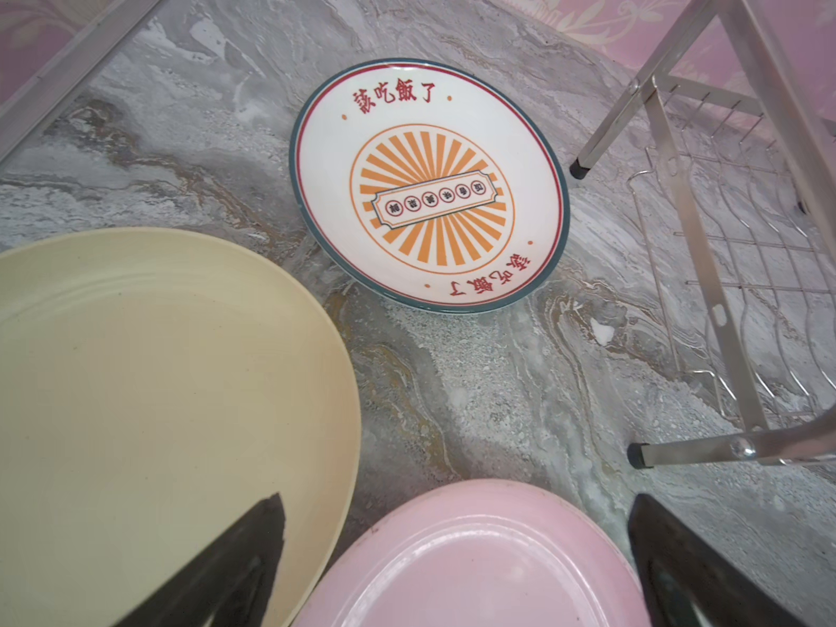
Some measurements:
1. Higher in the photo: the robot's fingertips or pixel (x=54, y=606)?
The robot's fingertips
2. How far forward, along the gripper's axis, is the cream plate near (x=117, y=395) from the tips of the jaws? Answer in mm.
70 millimetres
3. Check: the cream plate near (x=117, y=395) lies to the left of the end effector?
Yes
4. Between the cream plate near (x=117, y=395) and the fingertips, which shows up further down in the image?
The fingertips
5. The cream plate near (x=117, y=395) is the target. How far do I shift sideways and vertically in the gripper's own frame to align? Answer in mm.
160 millimetres to the left and 20 millimetres down
